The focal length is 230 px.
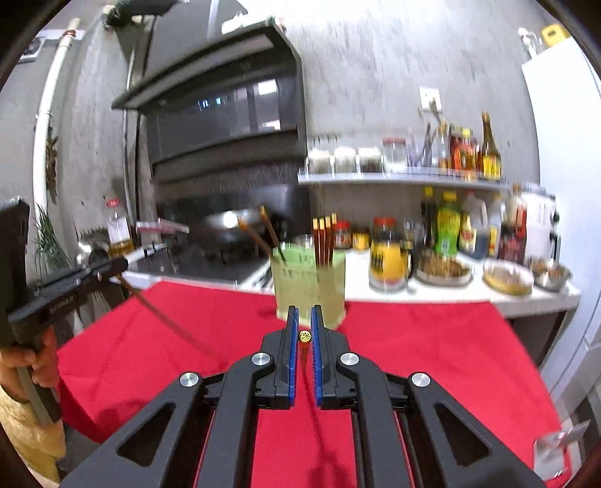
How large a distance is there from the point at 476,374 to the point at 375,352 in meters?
0.184

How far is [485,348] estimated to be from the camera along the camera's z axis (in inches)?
11.76

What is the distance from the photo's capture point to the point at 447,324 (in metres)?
0.388

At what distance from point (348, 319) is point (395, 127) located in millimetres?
732

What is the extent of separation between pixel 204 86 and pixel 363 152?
2.578ft

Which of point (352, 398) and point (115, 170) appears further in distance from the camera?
point (115, 170)

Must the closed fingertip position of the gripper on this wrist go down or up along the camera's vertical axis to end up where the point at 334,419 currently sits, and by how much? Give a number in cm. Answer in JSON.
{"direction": "down", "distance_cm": 17.2}

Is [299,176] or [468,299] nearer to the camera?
[468,299]

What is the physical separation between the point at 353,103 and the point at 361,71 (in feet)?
0.515

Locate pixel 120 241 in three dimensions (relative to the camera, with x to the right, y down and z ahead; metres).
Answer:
(-1.130, -0.091, 1.103)

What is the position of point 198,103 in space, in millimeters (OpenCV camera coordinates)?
(-488, -713, 826)

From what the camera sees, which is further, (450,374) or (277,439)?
(450,374)

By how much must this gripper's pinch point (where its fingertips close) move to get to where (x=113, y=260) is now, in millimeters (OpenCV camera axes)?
(-192, -32, 46)

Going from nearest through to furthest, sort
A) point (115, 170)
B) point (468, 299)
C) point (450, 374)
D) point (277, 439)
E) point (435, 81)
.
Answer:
point (277, 439), point (450, 374), point (468, 299), point (435, 81), point (115, 170)

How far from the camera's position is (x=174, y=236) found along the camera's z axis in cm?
117.7

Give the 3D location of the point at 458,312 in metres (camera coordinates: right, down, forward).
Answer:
(0.344, 0.124, 0.418)

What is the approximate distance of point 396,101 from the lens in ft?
2.282

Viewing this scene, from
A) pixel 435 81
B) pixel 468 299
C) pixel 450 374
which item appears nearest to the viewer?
pixel 450 374

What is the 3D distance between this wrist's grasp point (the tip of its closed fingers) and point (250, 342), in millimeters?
317

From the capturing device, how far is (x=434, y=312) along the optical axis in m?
0.434

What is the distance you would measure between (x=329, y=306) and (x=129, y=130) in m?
1.634

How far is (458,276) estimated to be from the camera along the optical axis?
1.764 ft

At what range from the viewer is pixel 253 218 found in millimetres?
953

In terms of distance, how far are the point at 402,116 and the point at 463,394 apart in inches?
35.26

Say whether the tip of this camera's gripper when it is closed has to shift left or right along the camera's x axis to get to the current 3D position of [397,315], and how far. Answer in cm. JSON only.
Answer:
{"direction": "right", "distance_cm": 19.8}

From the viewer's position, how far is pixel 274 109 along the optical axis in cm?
77.7

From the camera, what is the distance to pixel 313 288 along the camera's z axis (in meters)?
0.414
